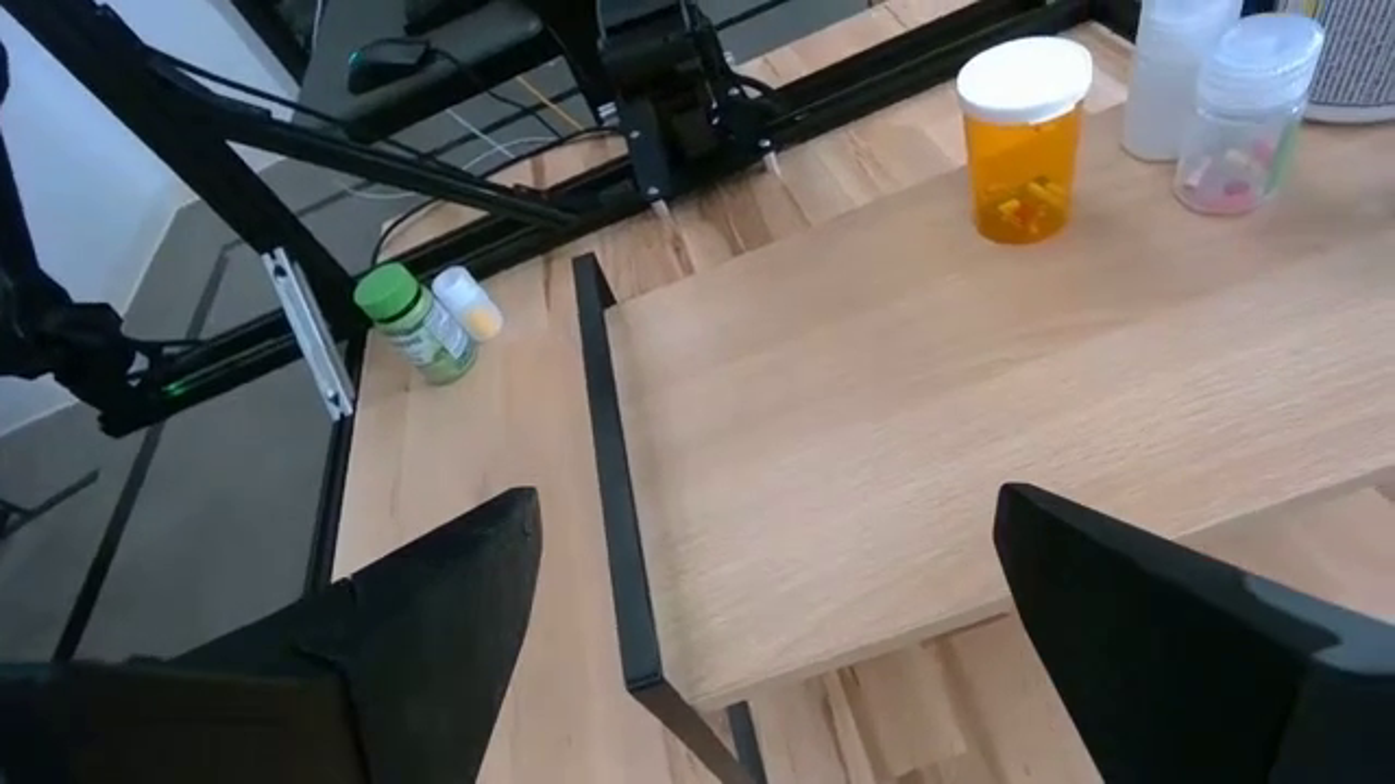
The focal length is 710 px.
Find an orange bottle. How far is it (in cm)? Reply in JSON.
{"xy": [1025, 142], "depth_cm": 25.3}
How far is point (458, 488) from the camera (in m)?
0.509
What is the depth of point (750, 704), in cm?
35.4
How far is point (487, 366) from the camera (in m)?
0.585
